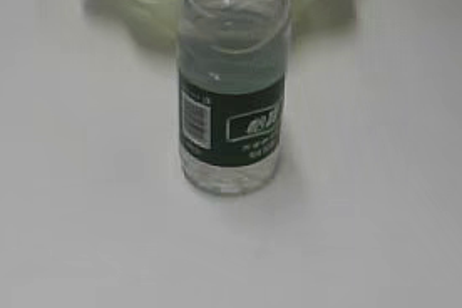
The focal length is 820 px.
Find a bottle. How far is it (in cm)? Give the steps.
Location: (233, 17)
Edge pixels: (179, 32), (288, 32)
Size in the image = 288 - 179 = 109 px
Actual size ≈ 5.4 cm
Distance = focal length * actual size / size in the image = 820 * 5.4 / 109 = 40.6 cm
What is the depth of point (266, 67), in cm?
41.3
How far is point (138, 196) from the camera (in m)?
0.47
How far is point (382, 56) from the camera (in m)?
0.56
